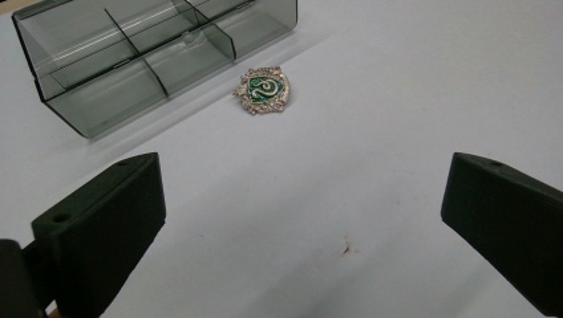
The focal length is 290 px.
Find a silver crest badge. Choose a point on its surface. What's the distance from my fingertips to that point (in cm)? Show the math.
Where the fingertips would meet: at (306, 178), depth ~ 11.4 cm
Silver crest badge: at (263, 92), depth ~ 19.8 cm
Forward = object depth - fingertip depth = 19.8 - 11.4 = 8.4 cm
Right of the fingertips ~ -2.2 cm
Down from the fingertips ~ -5.4 cm
Total distance = sqrt(forward**2 + right**2 + down**2) = sqrt(8.4**2 + (-2.2)**2 + (-5.4)**2) = 10.2 cm
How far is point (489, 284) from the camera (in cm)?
13.1
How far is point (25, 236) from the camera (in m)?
0.165
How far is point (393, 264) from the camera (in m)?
0.139
